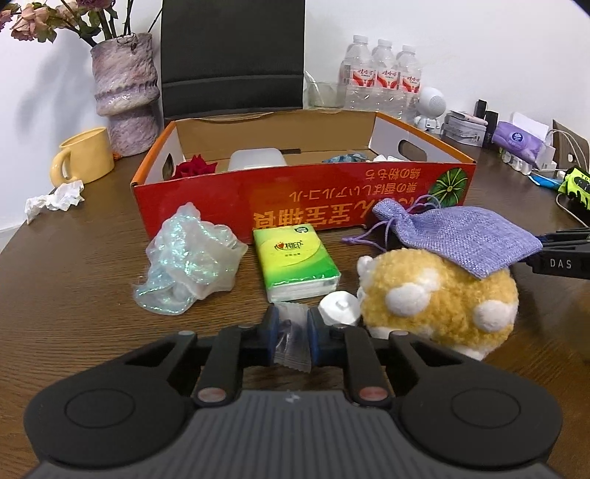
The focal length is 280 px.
the crumpled plastic bag at (188, 262) observed depth: 0.15 m
the surface at (388, 76) z-depth: 0.50 m
which nearer the white cap at (339, 308) vs the red cardboard box at (258, 199): the white cap
the crumpled plastic bag at (188, 262) distance from the red cardboard box at (258, 199): 0.08 m
